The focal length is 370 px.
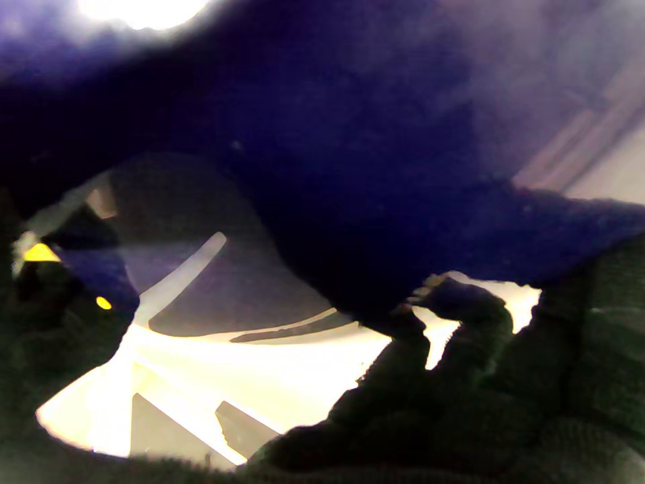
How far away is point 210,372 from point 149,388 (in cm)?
28.1

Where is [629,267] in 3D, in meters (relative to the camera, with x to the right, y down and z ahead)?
(0.075, 0.006, 0.085)

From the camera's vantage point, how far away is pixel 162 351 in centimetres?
51.9

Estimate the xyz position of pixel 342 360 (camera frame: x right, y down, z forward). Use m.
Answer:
(0.015, 0.081, 0.250)

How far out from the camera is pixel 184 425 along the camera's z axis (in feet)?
1.993

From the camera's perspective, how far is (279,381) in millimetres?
356

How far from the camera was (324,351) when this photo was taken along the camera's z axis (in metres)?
0.255

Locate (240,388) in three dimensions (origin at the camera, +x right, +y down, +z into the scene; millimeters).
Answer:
(-99, 180, 455)

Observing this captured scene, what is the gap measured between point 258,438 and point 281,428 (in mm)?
77

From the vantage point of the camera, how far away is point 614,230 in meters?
0.087

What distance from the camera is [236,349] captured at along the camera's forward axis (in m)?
0.351

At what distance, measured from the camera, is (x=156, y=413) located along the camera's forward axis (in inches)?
24.88

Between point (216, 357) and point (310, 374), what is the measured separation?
15.2cm

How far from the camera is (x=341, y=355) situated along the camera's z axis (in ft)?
0.809

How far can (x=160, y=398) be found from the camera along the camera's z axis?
64.8cm
